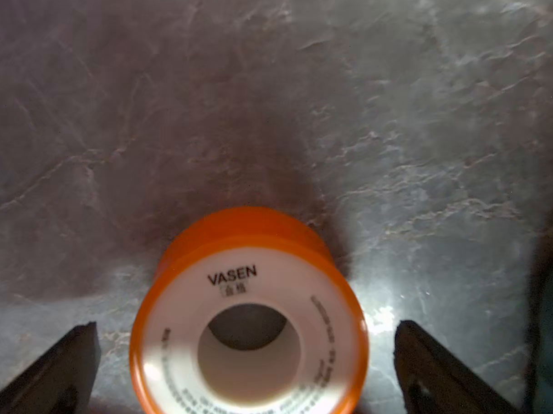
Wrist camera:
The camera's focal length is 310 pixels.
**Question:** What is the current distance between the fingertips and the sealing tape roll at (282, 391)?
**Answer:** 2.0 cm

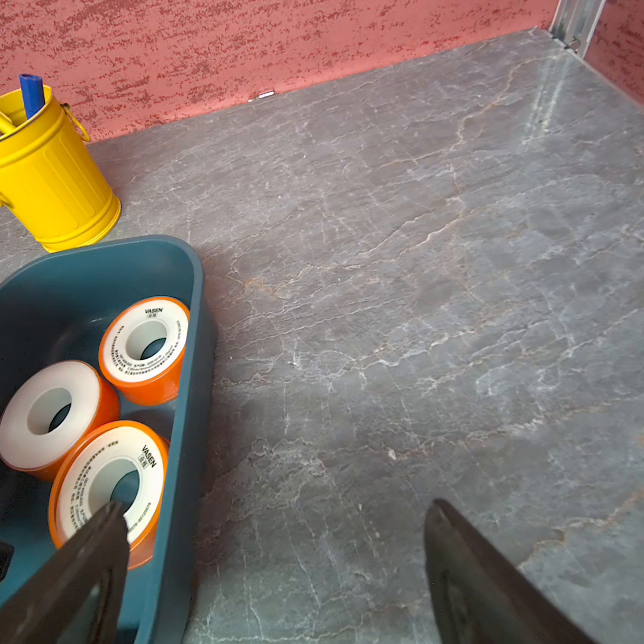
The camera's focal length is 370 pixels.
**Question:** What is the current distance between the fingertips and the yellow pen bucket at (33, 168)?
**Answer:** 34.1 cm

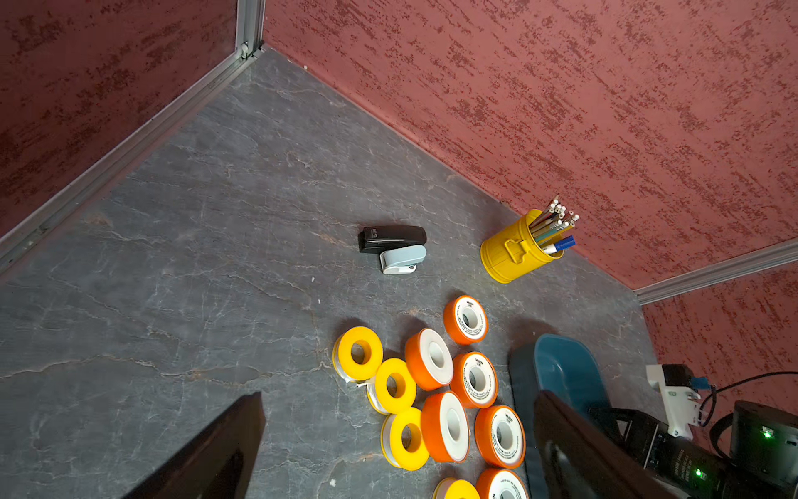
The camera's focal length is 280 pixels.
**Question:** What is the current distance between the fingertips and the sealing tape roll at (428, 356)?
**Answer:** 28.1 cm

